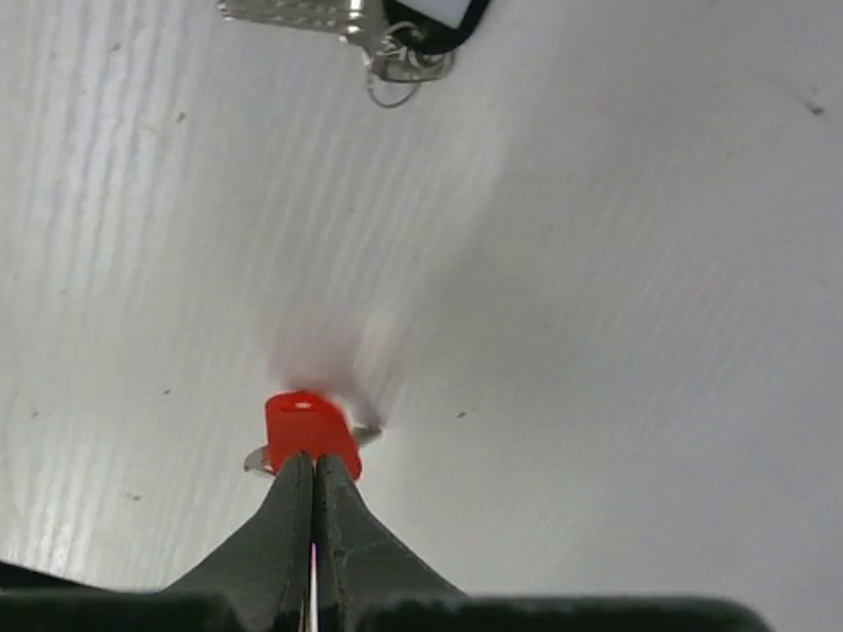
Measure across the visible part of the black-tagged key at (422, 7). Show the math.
Physical size ~ 2.2 cm
Edges: (384, 7), (487, 7)
Size in pixels = 487 - 384 = 103 px
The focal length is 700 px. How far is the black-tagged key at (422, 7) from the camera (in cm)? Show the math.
Distance from the camera = focal length * physical size / size in pixels = 700 * 2.2 / 103 = 15.0 cm
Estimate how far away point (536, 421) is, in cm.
19.7
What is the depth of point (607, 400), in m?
0.192
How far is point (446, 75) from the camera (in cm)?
15.6
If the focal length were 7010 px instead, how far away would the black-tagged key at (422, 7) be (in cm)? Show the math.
Distance from the camera = focal length * physical size / size in pixels = 7010 * 2.2 / 103 = 149.7 cm
